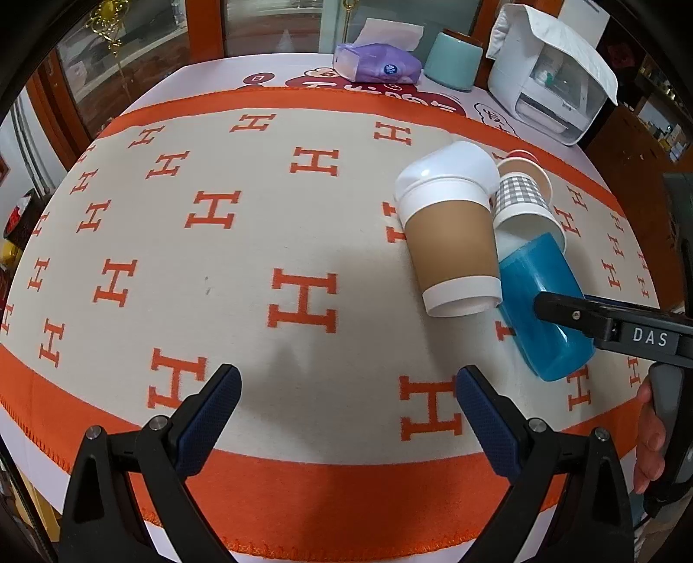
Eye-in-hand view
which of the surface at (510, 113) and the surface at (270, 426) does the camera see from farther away The surface at (510, 113).
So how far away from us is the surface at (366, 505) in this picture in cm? 12.8 cm.
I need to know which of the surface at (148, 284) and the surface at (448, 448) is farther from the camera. The surface at (148, 284).
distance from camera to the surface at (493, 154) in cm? 29.9 cm.
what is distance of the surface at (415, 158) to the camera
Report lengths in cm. 26.1 cm.
